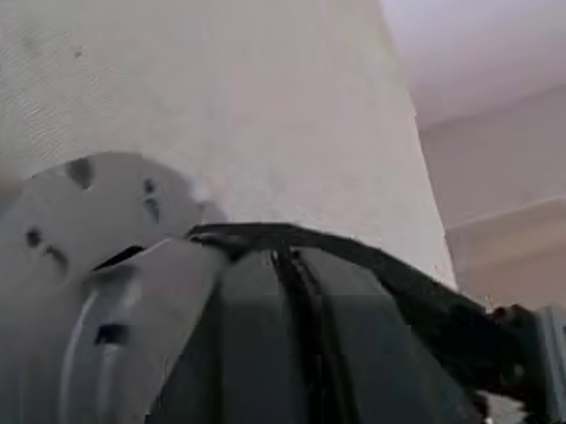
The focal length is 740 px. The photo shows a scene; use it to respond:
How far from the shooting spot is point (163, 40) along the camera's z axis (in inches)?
9.32

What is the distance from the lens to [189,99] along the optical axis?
9.61 inches

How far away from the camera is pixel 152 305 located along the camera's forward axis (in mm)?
114

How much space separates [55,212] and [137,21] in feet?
0.400

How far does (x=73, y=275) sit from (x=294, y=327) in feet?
0.165

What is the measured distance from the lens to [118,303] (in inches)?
4.40

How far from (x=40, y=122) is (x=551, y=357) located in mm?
123

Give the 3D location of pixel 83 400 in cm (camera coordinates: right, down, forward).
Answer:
(-2.8, 2.7, 10.1)

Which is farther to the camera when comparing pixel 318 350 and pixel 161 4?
pixel 161 4

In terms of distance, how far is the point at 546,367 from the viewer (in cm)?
16.2

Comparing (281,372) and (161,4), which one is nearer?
(281,372)

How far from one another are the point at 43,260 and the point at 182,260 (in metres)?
0.025

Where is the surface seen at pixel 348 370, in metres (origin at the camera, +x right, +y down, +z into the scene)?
(0.006, 0.015, 0.070)

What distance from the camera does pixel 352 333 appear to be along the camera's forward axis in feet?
0.244

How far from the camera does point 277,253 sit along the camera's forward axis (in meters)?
0.101

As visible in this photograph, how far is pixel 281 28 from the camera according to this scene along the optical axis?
0.373 metres

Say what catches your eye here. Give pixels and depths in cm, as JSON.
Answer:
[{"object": "wider flange", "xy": [25, 376], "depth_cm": 9.7}]

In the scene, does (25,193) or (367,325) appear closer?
(367,325)
